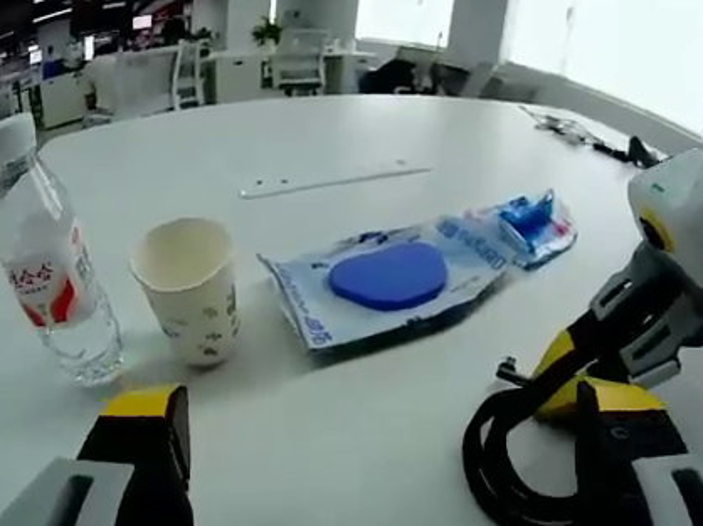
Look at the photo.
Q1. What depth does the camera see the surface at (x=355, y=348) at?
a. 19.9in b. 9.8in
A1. b

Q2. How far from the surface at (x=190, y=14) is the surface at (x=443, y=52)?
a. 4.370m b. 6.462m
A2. a

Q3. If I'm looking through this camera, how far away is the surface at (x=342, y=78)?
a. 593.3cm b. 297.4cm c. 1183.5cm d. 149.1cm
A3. b

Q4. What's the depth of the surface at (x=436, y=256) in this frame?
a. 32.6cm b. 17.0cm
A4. a

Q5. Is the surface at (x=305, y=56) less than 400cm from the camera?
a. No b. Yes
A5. b

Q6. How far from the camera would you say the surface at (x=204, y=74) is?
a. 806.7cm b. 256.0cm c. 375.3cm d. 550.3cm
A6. b

